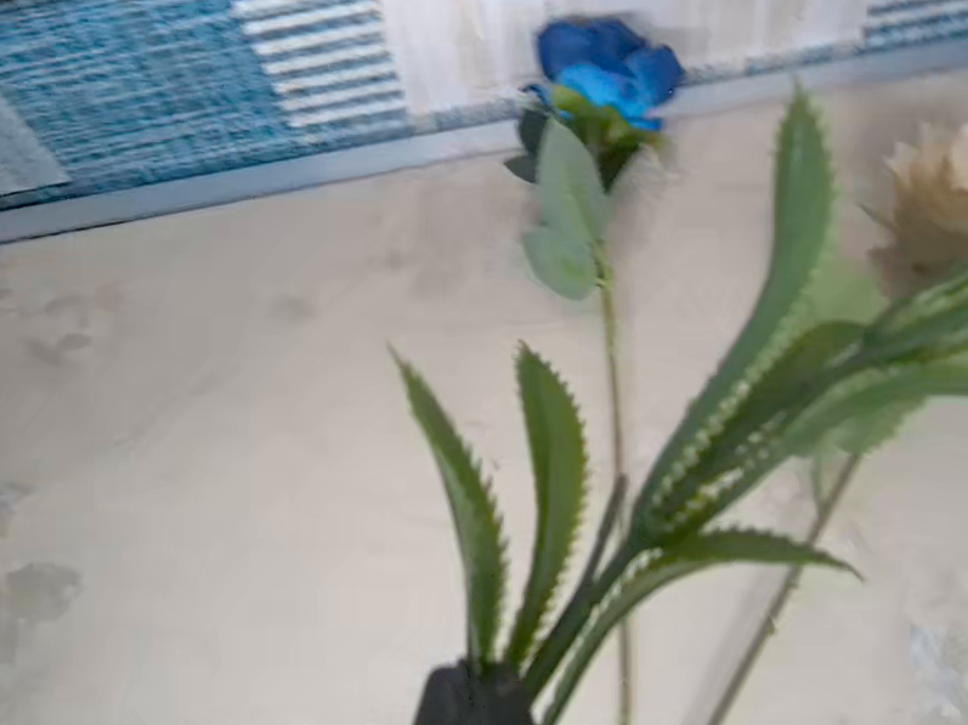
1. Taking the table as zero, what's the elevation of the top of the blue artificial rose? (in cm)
5.9 centimeters.
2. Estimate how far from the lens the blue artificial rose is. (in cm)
39.3 centimeters.
